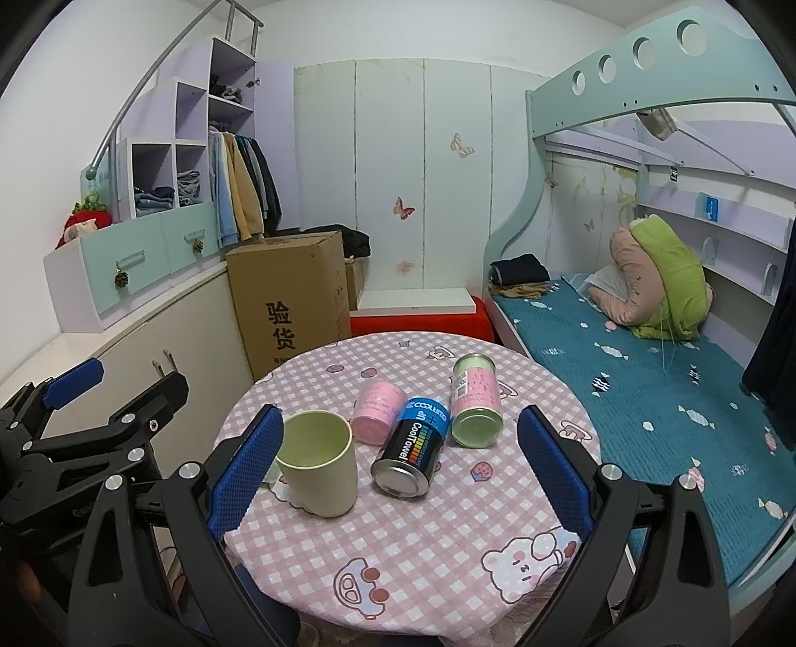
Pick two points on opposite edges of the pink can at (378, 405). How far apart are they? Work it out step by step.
Physical size: about 8.8 cm
Edges: (361, 441), (390, 382)
Apparent size = sqrt((390 - 361)^2 + (441 - 382)^2) = 66 px
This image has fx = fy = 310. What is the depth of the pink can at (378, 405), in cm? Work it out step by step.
Distance from the camera = focal length * physical size / apparent size = 310 * 8.8 / 66 = 41.3 cm
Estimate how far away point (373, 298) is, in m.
1.773
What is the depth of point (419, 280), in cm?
190.5
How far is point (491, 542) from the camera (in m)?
0.244
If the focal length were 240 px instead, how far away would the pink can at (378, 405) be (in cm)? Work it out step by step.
Distance from the camera = focal length * physical size / apparent size = 240 * 8.8 / 66 = 32.0 cm
